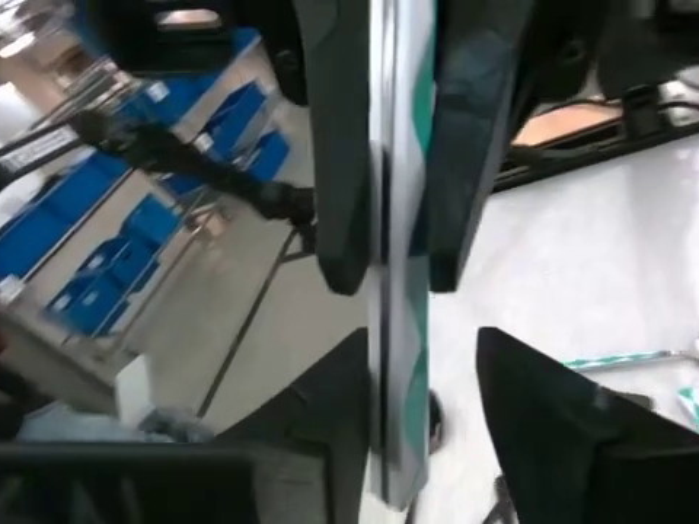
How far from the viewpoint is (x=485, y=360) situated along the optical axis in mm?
97

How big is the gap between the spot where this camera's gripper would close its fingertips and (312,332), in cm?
211.6

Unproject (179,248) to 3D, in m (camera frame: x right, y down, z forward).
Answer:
(-1.254, -0.102, 3.578)

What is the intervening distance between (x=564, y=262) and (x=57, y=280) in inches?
126.46

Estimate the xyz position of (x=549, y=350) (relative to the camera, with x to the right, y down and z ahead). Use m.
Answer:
(0.222, 0.097, 0.506)

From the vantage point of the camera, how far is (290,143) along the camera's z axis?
13.634 feet

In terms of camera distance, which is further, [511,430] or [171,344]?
[171,344]

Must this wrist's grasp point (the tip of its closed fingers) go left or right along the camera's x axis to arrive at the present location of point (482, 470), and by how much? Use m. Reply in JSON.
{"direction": "right", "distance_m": 0.116}

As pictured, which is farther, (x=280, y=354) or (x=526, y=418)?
(x=280, y=354)

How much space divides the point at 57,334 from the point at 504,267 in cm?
312.1

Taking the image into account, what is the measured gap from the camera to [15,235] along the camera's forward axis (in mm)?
2833

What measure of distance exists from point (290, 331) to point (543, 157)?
5.877 feet

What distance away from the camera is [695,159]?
22.11 inches

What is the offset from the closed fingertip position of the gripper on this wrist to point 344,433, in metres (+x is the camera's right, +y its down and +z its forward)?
(-0.018, 0.005, -0.041)

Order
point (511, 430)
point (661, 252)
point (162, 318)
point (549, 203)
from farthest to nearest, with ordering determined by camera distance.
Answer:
point (162, 318) > point (549, 203) > point (661, 252) > point (511, 430)

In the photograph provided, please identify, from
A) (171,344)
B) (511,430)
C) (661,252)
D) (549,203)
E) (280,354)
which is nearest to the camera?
(511,430)

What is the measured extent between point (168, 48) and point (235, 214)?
3856 mm

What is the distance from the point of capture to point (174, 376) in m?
2.662

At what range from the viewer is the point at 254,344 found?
2.417m

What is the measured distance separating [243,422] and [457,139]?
5.1 centimetres

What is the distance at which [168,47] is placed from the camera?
14.7 cm

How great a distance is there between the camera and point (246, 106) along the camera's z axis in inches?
161.61

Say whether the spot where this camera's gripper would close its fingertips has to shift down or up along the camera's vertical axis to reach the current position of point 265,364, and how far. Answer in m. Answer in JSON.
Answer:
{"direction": "down", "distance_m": 0.463}

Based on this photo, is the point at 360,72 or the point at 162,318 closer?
the point at 360,72

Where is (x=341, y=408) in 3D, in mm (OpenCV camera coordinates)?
(-1, 21, 68)

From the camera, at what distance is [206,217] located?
3896 mm

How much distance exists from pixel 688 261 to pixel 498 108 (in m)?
0.531
